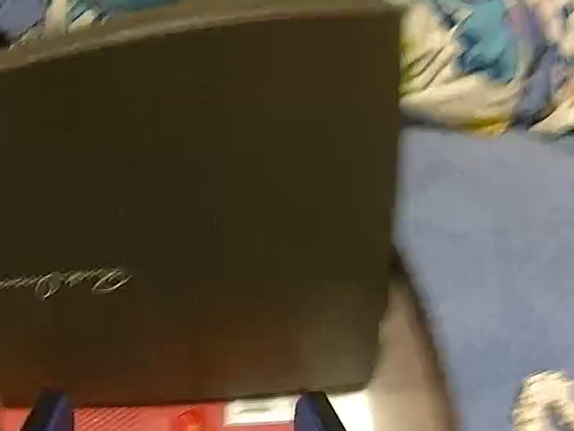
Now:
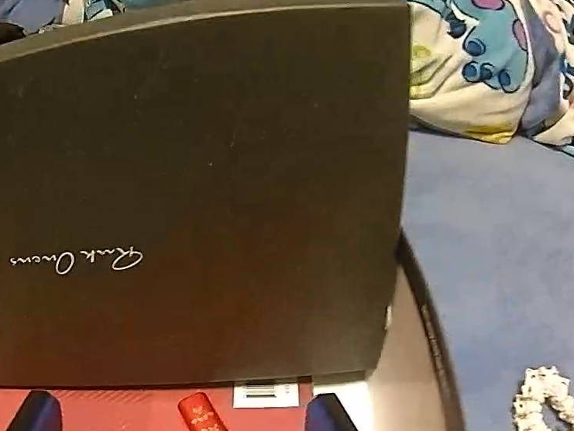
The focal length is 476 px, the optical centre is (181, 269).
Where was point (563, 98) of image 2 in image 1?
[558, 88]
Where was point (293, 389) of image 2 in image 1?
[287, 403]
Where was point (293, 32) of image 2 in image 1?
[278, 39]
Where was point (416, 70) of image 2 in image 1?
[406, 65]
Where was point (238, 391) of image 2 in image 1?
[232, 407]
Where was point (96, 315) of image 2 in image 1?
[82, 337]
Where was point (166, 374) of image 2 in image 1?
[158, 391]
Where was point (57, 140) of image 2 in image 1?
[31, 162]
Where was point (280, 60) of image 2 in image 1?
[264, 70]
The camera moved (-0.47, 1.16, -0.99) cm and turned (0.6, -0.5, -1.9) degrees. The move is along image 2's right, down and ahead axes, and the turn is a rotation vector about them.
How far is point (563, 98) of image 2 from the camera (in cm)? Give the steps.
Same point in image 1: (558, 88)
Lens distortion: too large to triangulate
Depth: about 42.5 cm
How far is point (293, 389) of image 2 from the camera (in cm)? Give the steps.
Same point in image 1: (287, 403)
Lens distortion: too large to triangulate
Depth: about 29.0 cm
